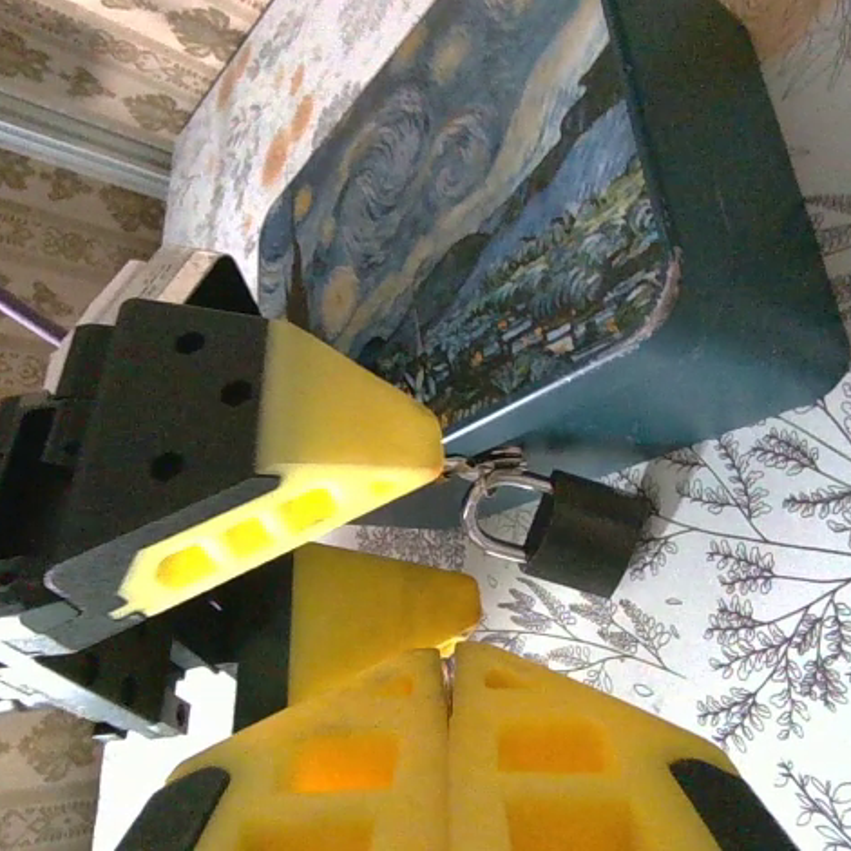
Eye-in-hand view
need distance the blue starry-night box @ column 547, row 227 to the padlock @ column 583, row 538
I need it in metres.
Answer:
Roughly 0.09 metres.
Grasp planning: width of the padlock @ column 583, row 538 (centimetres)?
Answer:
Just about 3 centimetres.
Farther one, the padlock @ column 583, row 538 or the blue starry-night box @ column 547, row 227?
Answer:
Looks like the padlock.
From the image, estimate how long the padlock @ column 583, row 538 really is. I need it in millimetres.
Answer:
My estimate is 49 millimetres.
